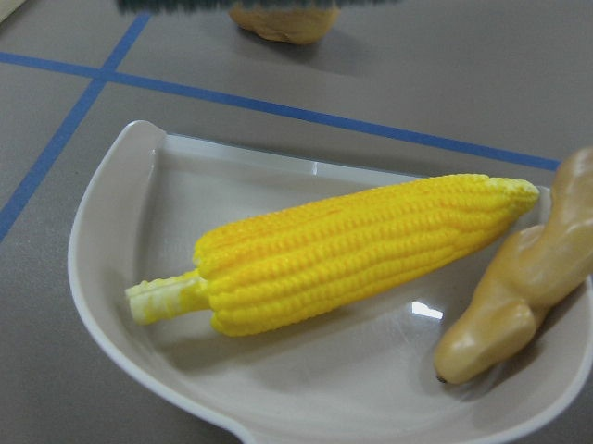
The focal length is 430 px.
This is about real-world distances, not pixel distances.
1. What's the as-the-crow-flies distance from the spot at x=489, y=403 to the spot at x=475, y=167?
Around 14.6 cm
2. In this picture, how far from the camera is the spot at x=164, y=19?
Around 33.7 cm
3. At what distance from the camera does the spot at x=475, y=167 appear?
Around 27.6 cm
4. Can you tell how far the spot at x=489, y=403 is from the camera?
Around 19.3 cm
5. distance camera the spot at x=352, y=387
Around 19.7 cm
